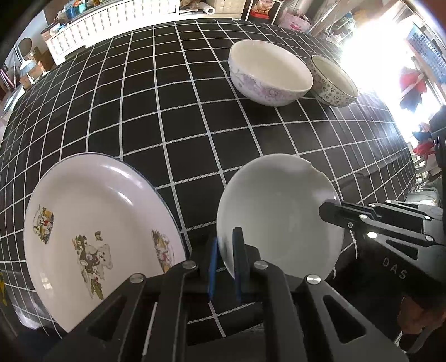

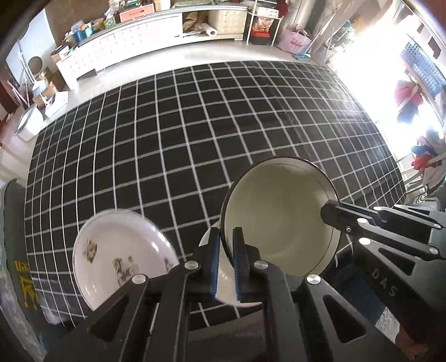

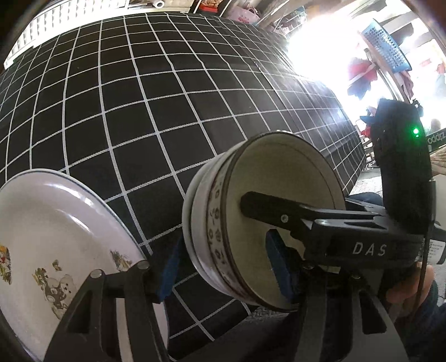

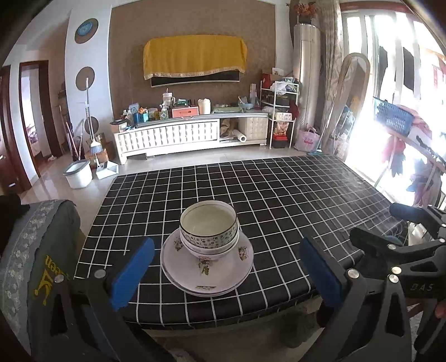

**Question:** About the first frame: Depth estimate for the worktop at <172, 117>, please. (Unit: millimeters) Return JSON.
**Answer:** {"estimate_mm": 180}

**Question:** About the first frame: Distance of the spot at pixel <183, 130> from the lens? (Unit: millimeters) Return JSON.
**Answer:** {"estimate_mm": 177}

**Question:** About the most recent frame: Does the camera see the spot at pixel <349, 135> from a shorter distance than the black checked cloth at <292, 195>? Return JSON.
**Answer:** {"estimate": false}

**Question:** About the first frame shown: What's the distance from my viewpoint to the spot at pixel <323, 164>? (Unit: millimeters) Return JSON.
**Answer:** {"estimate_mm": 200}

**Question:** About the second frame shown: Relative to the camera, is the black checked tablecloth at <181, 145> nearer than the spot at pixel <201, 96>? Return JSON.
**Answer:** {"estimate": true}

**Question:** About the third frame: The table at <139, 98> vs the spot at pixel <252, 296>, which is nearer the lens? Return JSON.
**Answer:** {"estimate": "spot at pixel <252, 296>"}

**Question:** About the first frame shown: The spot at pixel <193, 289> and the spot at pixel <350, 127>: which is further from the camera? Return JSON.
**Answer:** {"estimate": "spot at pixel <350, 127>"}

